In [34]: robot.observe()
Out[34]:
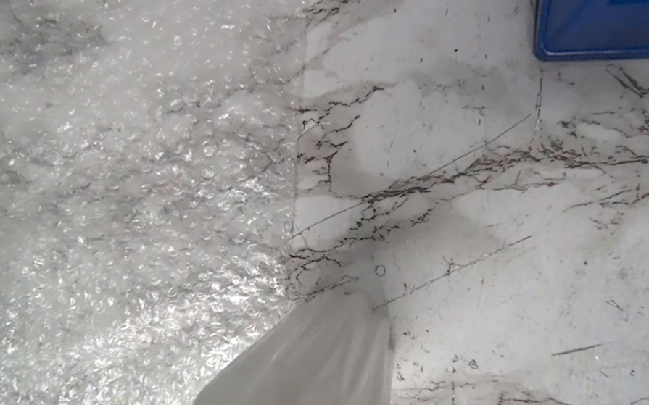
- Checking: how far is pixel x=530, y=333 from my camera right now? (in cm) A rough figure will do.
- It's roughly 24 centimeters from the lens.
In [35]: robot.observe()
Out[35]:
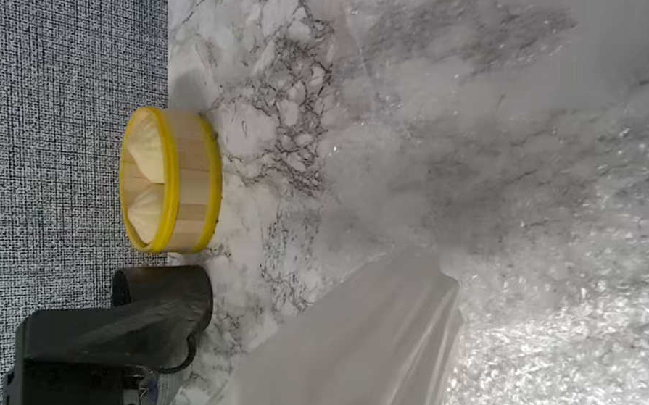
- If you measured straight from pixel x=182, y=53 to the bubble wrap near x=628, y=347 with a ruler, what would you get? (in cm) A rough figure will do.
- That's roughly 60 centimeters.
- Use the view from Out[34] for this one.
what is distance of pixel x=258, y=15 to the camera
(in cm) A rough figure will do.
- Roughly 27 centimeters.
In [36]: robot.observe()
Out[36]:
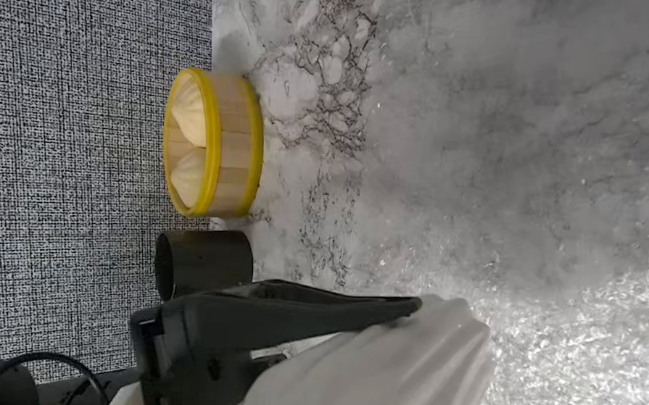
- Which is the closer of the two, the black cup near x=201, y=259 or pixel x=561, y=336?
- Pixel x=561, y=336 is nearer.
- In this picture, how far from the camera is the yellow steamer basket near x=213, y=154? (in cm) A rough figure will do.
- Looks like 55 centimeters.
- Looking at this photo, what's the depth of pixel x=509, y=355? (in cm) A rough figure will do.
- Roughly 30 centimeters.
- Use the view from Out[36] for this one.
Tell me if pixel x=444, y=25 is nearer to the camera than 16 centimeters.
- no
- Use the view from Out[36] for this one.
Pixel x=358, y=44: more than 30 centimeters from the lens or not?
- yes
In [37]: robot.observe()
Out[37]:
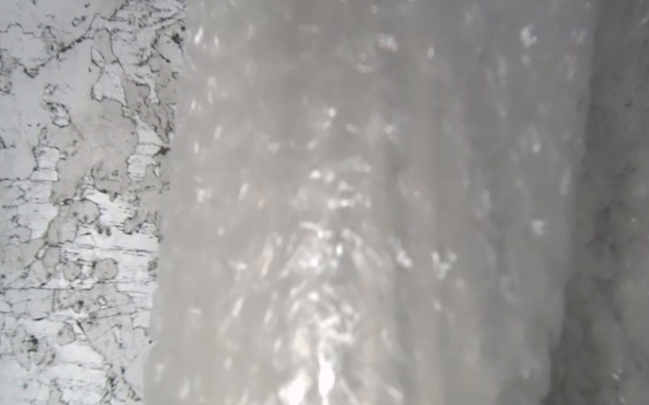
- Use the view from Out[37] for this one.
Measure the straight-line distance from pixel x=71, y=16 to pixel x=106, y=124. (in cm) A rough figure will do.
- Around 4 centimeters, point to point.
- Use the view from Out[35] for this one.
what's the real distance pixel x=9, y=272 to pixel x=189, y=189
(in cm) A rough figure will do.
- Looks like 29 centimeters.
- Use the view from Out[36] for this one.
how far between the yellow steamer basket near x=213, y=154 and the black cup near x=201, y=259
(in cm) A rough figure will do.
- My estimate is 11 centimeters.
